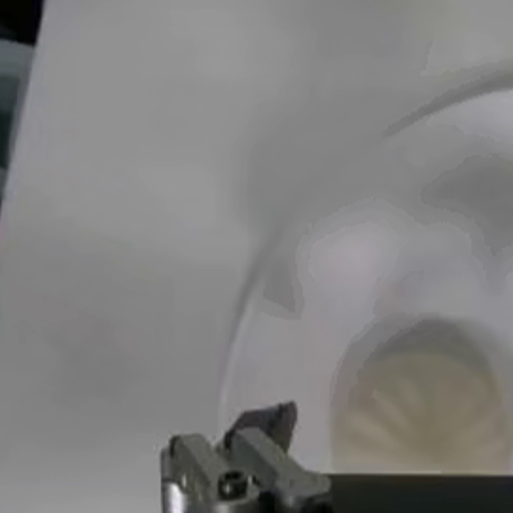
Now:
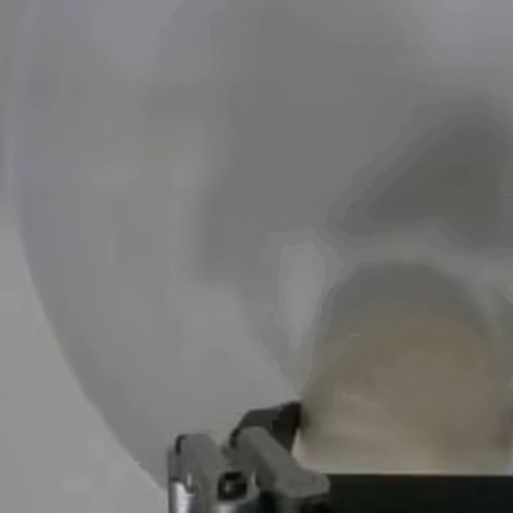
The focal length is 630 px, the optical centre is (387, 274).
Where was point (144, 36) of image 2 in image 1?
[326, 315]
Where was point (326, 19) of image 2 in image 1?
[465, 306]
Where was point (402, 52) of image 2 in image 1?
out of view
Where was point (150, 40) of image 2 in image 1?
[330, 318]
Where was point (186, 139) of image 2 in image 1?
[349, 393]
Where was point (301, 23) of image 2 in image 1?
[446, 308]
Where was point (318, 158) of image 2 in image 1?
[452, 413]
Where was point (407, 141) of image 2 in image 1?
out of view
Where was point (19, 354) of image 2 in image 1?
out of view
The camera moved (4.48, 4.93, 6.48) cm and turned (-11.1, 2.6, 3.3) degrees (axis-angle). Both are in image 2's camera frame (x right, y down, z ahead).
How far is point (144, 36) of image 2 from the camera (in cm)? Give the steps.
In image 1: (326, 315)
Lens distortion: small
Without the rotation = (326, 315) rotated by (11.1, -2.6, -3.3) degrees = (295, 197)
Shift in y = 197 - 36 = 161 px
Pixels from centre = 197 - 274 = -77 px
Depth = (focal length * move down - pixels from centre * move ahead) / shift = (630 * 4.93 - (-77) * 6.48) / 161 = (3105.9 - (-498.96)) / 161 = 3604.86 / 161 = 22.4 cm
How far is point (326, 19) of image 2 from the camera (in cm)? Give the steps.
In image 1: (465, 306)
Lens distortion: small
Without the rotation = (465, 306) rotated by (11.1, -2.6, -3.3) degrees = (435, 180)
Shift in y = 180 - 19 = 161 px
Pixels from centre = 180 - 274 = -94 px
Depth = (focal length * move down - pixels from centre * move ahead) / shift = (630 * 4.93 - (-94) * 6.48) / 161 = (3105.9 - (-609.12)) / 161 = 3715.02 / 161 = 23.1 cm
